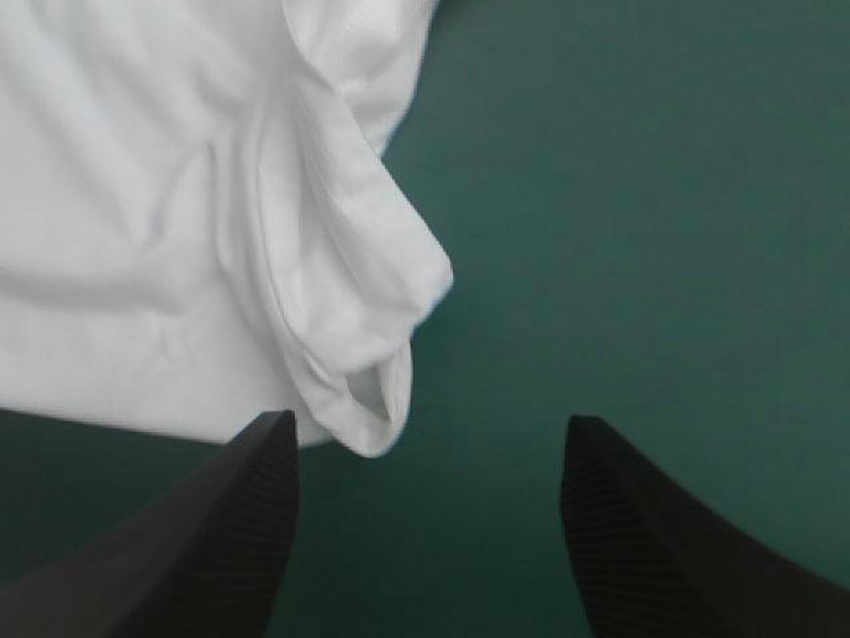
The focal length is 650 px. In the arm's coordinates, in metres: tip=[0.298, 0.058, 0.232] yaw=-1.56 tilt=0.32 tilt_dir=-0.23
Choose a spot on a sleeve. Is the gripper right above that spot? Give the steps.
Sleeve: at (360, 266)
Spot straight below the gripper: (396, 347)
Offset right in the image ≈ -0.016 m
Offset up in the image ≈ 0.033 m
Image right, in the arm's axes = (cos(yaw), sin(yaw)) = (cos(-1.56), sin(-1.56)) = (0.011, -1.000)
Image up, in the arm's axes = (-sin(yaw), cos(yaw)) = (1.000, 0.011)
Move = offset right × image right + offset up × image up = -0.016 × (0.011, -1.000) + 0.033 × (1.000, 0.011) = (0.033, 0.016) m
New position = tip + move = (0.298, 0.058) + (0.033, 0.016) = (0.331, 0.074) m
Length of the move = √(0.033² + 0.016²) = 0.037 m
Lined up (within 0.02 m)? 0.037 ≥ 0.02, so no
